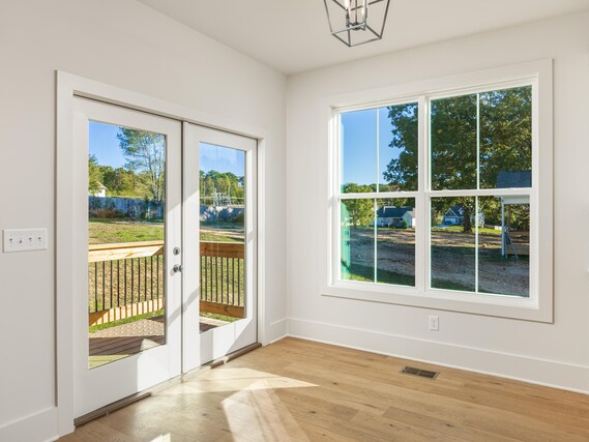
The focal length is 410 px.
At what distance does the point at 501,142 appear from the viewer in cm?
336

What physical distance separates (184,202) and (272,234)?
116 centimetres

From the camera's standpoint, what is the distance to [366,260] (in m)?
4.09

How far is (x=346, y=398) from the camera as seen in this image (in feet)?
9.59

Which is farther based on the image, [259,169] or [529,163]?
[259,169]

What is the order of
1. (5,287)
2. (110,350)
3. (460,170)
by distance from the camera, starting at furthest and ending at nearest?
(460,170) → (110,350) → (5,287)

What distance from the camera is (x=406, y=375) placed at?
130 inches

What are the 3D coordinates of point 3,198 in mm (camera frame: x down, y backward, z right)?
(-124, -2253, -1575)

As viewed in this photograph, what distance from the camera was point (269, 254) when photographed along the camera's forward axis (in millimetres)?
4201

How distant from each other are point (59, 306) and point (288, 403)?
63.2 inches

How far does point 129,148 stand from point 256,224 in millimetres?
1512

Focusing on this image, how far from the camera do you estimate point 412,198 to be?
3.79m

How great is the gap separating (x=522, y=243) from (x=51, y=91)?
11.7ft

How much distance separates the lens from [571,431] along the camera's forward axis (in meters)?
2.44

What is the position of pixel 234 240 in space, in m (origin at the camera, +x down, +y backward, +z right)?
(0.19, -3.87, -0.57)

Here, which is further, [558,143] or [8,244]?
[558,143]

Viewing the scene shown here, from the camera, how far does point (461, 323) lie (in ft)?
11.3

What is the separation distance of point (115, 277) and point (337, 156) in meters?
2.43

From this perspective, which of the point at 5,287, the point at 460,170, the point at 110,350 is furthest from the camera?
the point at 460,170

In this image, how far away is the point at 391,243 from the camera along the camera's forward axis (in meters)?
3.93

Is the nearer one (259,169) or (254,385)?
(254,385)

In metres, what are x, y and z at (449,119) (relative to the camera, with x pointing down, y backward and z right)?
(-0.91, -3.60, 1.39)

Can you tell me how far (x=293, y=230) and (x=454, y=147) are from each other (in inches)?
71.5
